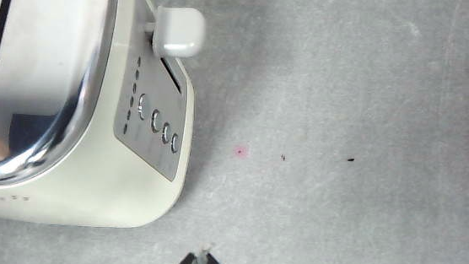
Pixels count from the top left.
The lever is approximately 2.9 cm in width.
